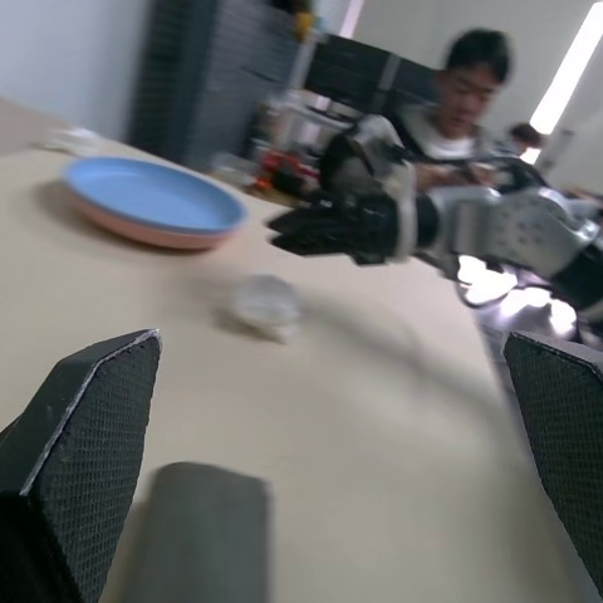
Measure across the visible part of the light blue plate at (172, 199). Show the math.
Real size ~ 18.8 cm
Edge pixels: (66, 173), (244, 218)
Apparent size = sqrt((244 - 66)**2 + (218 - 173)**2) = 184 px
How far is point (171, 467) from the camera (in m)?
0.227
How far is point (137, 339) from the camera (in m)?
0.094
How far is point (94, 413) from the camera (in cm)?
7.2
